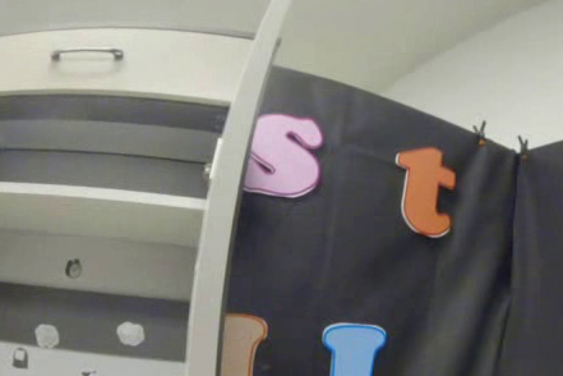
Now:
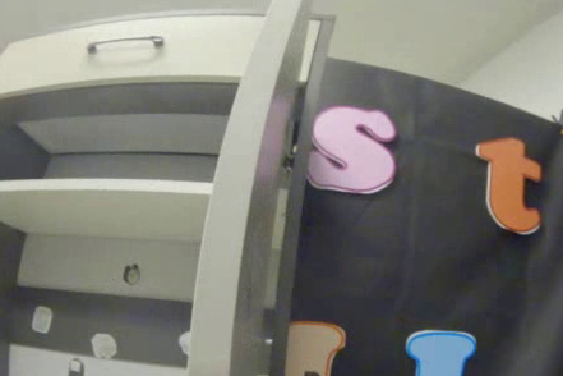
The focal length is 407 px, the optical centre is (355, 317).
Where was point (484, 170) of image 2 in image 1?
[401, 178]
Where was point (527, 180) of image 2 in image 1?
[442, 188]
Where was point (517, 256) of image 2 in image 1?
[427, 257]
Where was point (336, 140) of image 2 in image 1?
[267, 146]
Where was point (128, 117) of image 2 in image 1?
[81, 121]
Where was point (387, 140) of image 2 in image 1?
[314, 147]
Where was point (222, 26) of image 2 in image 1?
[178, 41]
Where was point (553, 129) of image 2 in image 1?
[472, 140]
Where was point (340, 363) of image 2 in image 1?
[262, 352]
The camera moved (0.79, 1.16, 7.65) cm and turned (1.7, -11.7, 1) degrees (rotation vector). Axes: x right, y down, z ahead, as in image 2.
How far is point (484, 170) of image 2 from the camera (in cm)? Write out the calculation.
Match in image 1: (401, 178)
Lens distortion: too large to triangulate
Estimated depth: about 81.7 cm
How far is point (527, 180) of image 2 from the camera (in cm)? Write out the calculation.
Match in image 1: (442, 188)
Lens distortion: too large to triangulate
Estimated depth: about 84.5 cm
